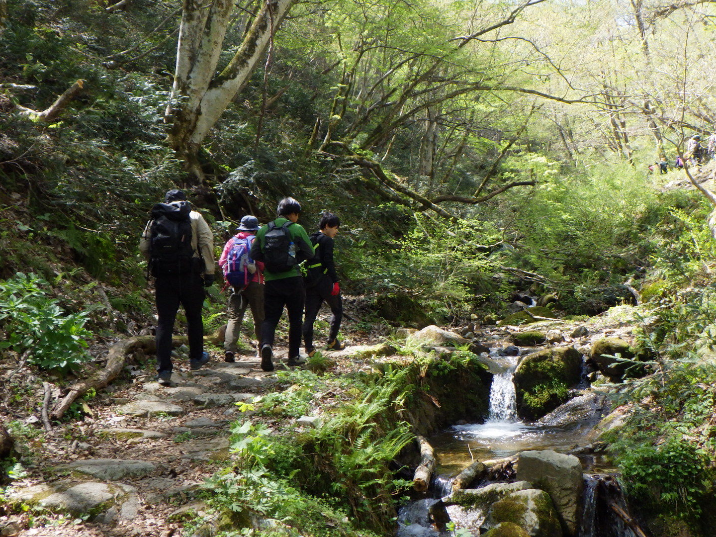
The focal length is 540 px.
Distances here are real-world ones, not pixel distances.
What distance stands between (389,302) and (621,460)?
6739 millimetres

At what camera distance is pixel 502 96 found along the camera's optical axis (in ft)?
60.2

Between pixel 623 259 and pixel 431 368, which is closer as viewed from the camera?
pixel 431 368

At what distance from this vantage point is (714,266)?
698cm

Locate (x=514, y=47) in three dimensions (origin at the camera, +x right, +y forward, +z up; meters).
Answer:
(5.35, 18.08, 7.51)

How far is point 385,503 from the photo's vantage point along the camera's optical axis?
15.5ft

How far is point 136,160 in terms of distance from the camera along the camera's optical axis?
9517mm

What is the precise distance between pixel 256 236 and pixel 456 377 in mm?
4024

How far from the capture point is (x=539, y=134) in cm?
2831

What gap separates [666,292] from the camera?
8858 millimetres

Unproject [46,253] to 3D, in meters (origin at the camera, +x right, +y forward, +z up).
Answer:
(-3.90, 7.16, 0.18)

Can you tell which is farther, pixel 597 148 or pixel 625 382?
pixel 597 148

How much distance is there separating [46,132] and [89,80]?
7.73ft

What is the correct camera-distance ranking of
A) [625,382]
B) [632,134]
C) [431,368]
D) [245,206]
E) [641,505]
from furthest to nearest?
[632,134]
[245,206]
[431,368]
[625,382]
[641,505]

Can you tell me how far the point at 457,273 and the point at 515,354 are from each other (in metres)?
2.71

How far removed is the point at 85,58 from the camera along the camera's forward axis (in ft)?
33.9

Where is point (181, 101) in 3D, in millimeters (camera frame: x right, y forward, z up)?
(-3158, 10045, 3011)

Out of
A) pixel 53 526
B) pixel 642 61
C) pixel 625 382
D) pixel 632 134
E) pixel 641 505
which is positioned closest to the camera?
pixel 53 526

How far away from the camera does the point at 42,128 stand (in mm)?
7967

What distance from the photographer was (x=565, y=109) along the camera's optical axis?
24.0 meters

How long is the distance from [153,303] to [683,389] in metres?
7.14

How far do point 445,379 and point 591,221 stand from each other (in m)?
11.9

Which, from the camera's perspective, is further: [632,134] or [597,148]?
[597,148]
